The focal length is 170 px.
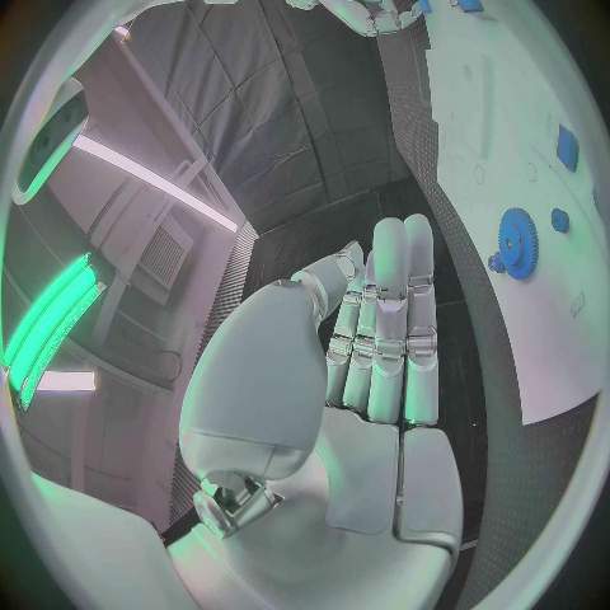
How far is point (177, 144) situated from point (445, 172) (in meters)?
2.956

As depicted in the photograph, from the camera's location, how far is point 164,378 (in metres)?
1.237

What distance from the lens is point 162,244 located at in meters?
1.342

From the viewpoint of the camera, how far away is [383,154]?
847 millimetres

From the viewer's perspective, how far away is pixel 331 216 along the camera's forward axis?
1119 mm

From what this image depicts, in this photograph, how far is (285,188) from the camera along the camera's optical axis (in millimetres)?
1141

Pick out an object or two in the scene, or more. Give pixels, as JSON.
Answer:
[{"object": "gear", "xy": [517, 240]}]

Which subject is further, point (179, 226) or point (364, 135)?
point (179, 226)

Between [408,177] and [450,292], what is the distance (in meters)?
0.701

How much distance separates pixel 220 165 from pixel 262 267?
706 millimetres

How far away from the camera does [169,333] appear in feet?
4.453

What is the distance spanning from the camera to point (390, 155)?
2.763 ft

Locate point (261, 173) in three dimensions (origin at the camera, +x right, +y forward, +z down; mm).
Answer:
(-332, 1060, -756)

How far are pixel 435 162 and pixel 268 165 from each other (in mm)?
1070

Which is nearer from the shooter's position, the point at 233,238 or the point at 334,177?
the point at 334,177

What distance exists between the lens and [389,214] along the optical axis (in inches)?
34.66

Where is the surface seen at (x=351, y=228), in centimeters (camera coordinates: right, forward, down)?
(26.4, 99.0, -38.4)
